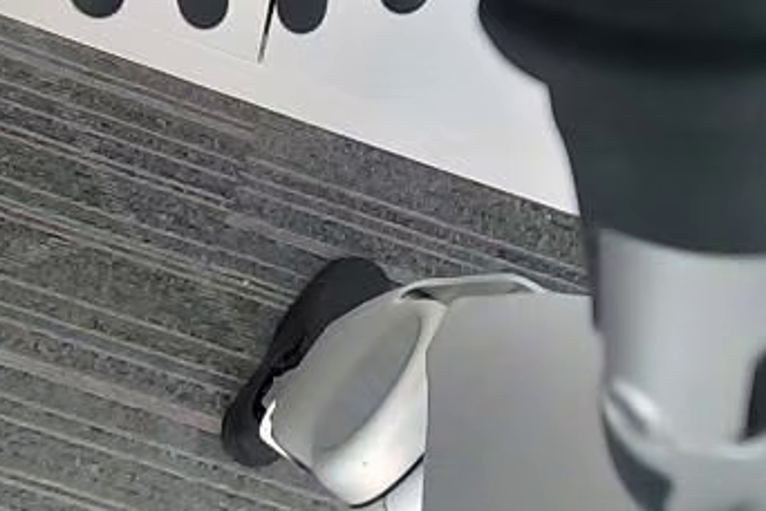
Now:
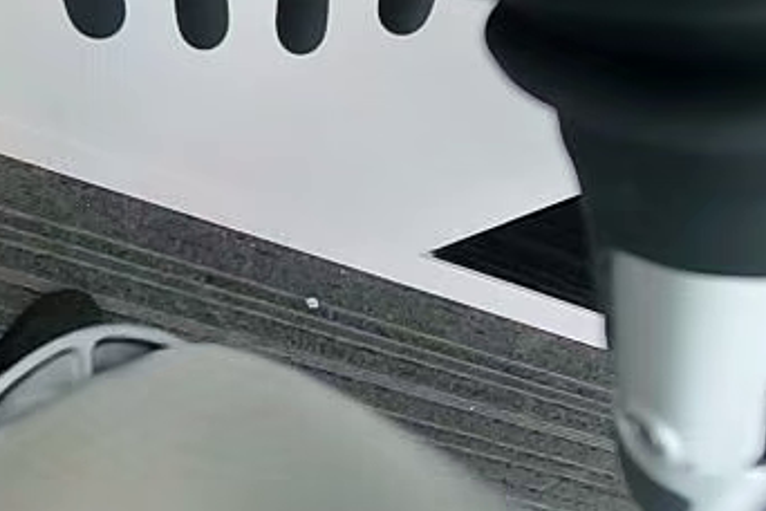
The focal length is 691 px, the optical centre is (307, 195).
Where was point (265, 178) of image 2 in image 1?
hidden
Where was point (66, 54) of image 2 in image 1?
[430, 24]
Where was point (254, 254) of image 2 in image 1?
[550, 227]
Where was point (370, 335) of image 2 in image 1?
hidden
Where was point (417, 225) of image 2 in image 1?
out of view
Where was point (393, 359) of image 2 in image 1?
hidden
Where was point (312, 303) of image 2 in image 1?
hidden
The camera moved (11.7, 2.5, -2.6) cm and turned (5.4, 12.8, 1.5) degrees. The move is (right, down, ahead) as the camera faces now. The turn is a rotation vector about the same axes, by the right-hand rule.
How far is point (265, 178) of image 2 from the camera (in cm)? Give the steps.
In image 1: hidden, so can't triangulate
Depth by eye ≈ 50.1 cm
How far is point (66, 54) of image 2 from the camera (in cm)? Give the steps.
In image 1: (430, 24)
Lens distortion: small
With the camera's turn undone = (430, 24) rotated by (-5.4, -12.8, -1.5) degrees = (270, 93)
Parallax in x = 270 − 66 = 204 px
Pixels from centre = 270 − 307 = -37 px
Depth = (focal length × move right − pixels from centre × move ahead) / parallax = (691 × 11.7 − (-37) × (-2.6)) / 204 = (8084.7 − 96.2) / 204 = 7988.5 / 204 = 39.2 cm
